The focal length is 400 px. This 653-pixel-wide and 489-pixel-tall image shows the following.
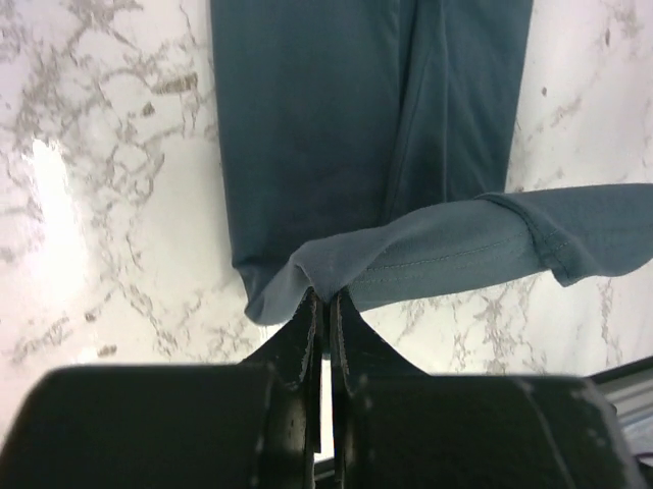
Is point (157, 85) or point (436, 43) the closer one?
point (157, 85)

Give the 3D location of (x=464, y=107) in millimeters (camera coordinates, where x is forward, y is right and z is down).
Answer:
(294, 98, -103)

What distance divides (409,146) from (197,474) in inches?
10.63

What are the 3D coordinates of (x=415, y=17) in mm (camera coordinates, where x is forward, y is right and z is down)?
(261, 55, -151)

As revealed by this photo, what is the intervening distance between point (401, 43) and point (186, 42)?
0.442ft

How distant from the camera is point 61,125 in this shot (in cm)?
20.9

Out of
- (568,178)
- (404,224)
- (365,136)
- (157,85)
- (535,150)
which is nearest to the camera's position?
(404,224)

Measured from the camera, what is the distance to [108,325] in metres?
0.245

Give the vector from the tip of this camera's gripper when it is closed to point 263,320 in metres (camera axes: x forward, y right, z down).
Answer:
(0.123, -0.045, 0.032)

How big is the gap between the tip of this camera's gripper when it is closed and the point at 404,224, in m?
0.054

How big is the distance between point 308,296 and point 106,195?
162 mm

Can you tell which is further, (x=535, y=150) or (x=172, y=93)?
(x=535, y=150)

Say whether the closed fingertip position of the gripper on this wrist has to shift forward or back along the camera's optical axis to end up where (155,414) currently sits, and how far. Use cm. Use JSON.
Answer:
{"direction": "back", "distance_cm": 11.7}

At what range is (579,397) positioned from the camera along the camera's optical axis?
3.3 centimetres

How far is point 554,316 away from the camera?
415 mm

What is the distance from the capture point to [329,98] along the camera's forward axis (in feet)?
0.828

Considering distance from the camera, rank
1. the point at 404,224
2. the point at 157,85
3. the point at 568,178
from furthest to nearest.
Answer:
the point at 568,178, the point at 157,85, the point at 404,224

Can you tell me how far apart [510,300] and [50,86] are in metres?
0.387

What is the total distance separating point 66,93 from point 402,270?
194mm

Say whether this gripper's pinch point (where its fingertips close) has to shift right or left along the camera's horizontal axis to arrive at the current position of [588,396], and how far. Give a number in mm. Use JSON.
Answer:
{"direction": "right", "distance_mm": 23}

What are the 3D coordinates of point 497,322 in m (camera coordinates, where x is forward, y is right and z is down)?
(0.383, 0.159, 0.073)

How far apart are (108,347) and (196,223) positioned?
0.096 meters

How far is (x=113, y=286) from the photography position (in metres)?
0.240

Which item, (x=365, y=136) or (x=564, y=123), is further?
(x=564, y=123)

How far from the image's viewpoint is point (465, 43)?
0.279 m

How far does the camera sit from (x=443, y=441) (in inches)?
1.20

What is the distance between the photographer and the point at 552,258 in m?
0.192
